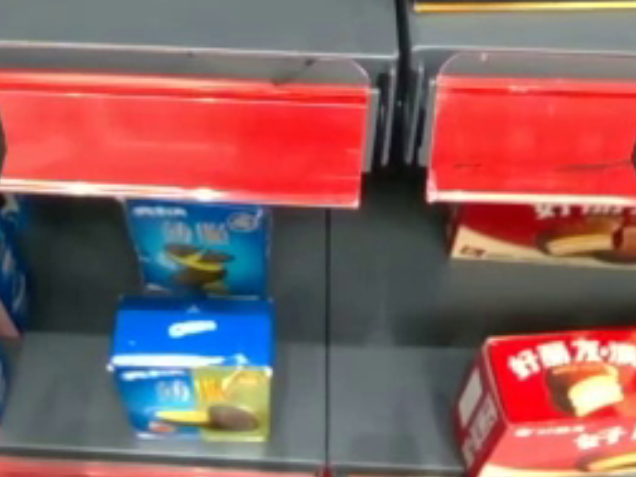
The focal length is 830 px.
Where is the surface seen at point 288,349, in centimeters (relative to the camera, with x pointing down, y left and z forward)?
(8.5, 2.4, 65.3)

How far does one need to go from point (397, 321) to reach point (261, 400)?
0.531 feet

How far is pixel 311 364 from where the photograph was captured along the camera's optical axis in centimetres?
64.9

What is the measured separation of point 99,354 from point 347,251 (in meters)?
0.22

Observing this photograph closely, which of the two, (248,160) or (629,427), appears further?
(629,427)

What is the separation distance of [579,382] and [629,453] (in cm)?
7.6

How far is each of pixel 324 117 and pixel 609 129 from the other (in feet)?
0.31

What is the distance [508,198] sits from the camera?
0.30m

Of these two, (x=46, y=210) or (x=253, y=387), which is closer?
(x=253, y=387)

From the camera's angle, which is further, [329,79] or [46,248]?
[46,248]

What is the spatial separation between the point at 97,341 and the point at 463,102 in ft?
1.47

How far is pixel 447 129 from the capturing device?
0.28 metres

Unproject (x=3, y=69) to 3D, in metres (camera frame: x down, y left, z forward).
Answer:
(-0.054, 0.101, 0.255)

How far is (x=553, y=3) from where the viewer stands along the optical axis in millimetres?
268

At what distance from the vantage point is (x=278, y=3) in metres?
0.28

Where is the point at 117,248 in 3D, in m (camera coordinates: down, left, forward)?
(0.008, 0.168, 0.682)

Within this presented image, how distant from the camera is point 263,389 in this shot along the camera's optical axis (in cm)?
53.2

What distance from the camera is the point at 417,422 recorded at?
0.63 meters

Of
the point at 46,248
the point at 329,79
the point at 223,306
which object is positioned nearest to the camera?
the point at 329,79

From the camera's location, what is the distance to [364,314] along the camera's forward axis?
67.1 cm

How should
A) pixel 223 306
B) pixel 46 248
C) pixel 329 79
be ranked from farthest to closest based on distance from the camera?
1. pixel 46 248
2. pixel 223 306
3. pixel 329 79

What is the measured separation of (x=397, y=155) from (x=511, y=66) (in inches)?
1.91

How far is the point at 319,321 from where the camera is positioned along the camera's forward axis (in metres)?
0.67
